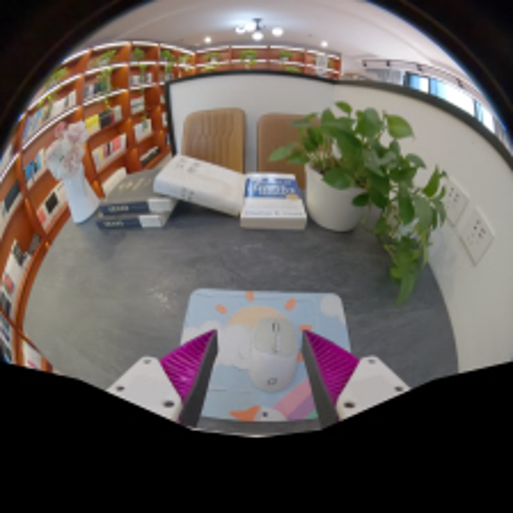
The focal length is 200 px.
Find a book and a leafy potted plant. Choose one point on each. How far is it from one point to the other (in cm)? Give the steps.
Book: pixel (271, 200), depth ≈ 45.2 cm
Leafy potted plant: pixel (349, 154), depth ≈ 22.9 cm
Gap in the image plane ≈ 9.4 cm
Depth gap = 45.2 − 22.9 = 22.3 cm
Total distance = √(gap in the image plane² + depth gap²) = √(9.4² + 22.3²) = 24.2 cm
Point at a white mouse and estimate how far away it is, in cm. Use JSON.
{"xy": [275, 349], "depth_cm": 23.8}
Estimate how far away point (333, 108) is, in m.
0.980
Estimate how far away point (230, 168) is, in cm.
119.4
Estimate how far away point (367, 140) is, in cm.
23.5
